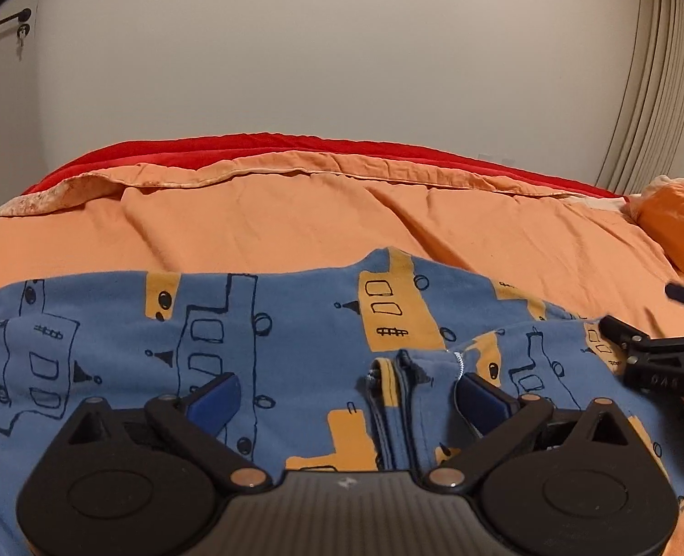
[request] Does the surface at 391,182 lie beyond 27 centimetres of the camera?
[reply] yes
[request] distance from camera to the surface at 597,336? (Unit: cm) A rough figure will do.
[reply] The surface at 597,336 sits about 19 centimetres away.
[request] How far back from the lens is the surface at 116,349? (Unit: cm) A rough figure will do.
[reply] It's about 12 centimetres away.
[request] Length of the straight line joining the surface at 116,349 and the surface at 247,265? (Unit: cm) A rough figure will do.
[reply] It's about 10 centimetres.
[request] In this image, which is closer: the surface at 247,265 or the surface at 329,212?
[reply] Looks like the surface at 247,265.
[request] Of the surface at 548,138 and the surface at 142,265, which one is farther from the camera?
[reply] The surface at 548,138 sits farther back.
